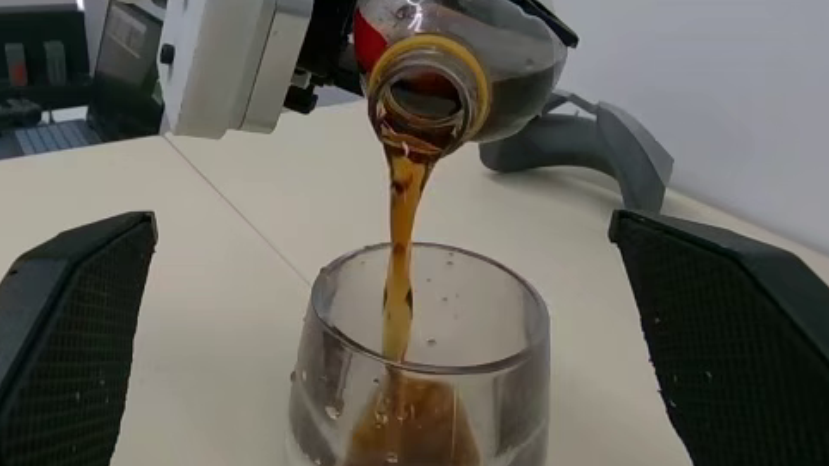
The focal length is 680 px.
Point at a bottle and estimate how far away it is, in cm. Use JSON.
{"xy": [460, 66], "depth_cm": 16.7}
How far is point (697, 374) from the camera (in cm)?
8.0
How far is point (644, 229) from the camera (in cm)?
9.3
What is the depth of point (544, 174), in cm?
62.1
